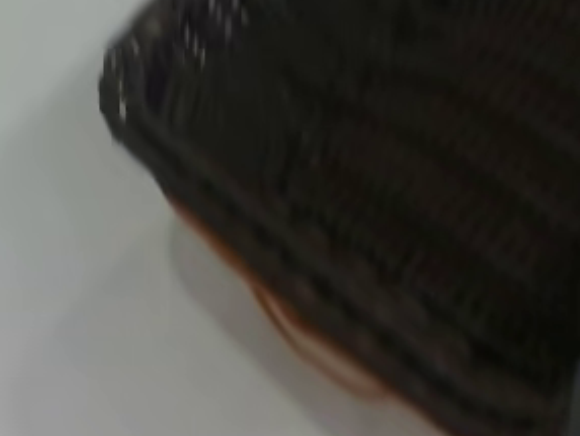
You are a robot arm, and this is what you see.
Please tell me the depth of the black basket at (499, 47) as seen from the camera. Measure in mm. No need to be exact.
540 millimetres

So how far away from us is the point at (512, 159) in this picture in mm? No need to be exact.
522 millimetres

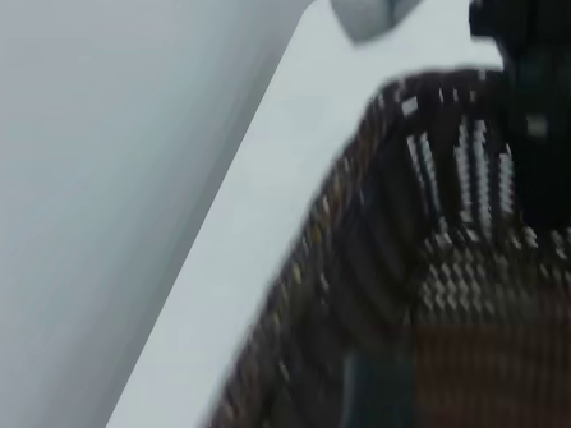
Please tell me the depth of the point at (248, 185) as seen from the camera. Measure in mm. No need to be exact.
827 millimetres

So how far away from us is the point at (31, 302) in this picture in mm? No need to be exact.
711 millimetres

